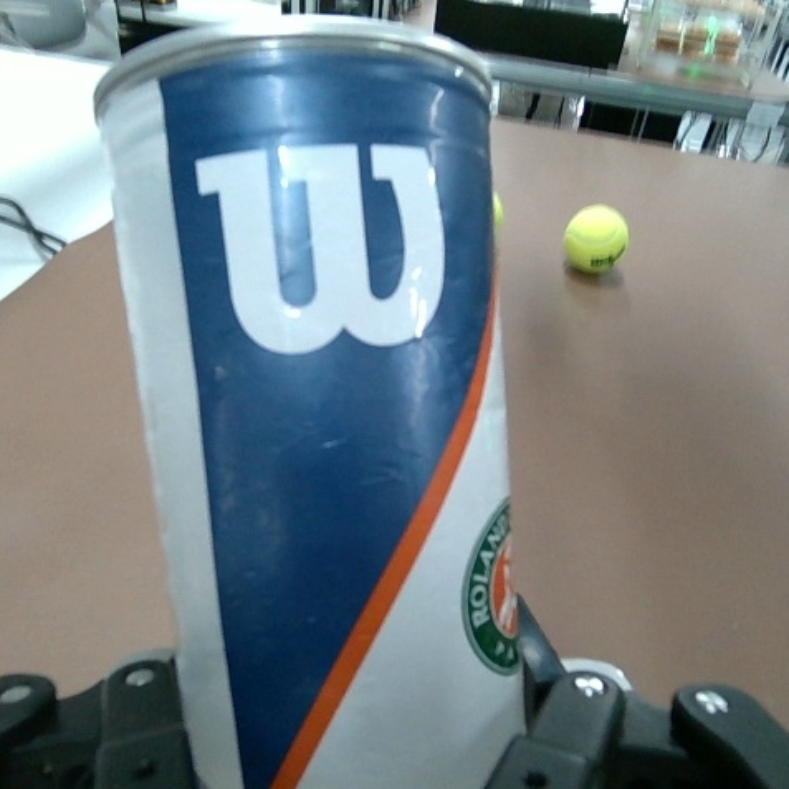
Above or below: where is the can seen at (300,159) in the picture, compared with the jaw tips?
above
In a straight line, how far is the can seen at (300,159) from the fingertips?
12.2 cm
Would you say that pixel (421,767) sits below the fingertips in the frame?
yes
